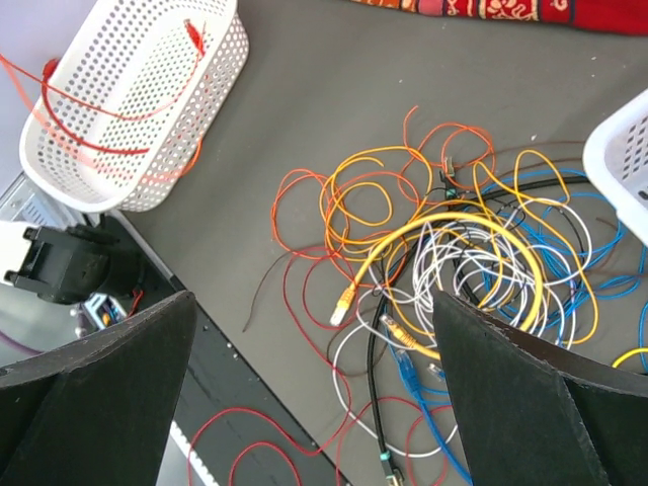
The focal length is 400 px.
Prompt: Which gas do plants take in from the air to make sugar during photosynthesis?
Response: Carbon dioxide

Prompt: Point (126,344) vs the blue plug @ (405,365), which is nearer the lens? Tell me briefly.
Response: Of point (126,344) and the blue plug @ (405,365), nearest the camera position is point (126,344).

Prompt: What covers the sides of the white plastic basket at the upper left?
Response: Many small holes

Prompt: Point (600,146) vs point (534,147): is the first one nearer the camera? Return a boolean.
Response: True

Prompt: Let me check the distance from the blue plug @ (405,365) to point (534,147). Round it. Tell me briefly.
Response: The segment joining the blue plug @ (405,365) and point (534,147) has a length of 27 centimeters.

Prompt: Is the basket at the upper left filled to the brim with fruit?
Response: No, there is no fruit in it.

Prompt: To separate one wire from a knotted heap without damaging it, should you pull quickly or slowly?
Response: Slowly

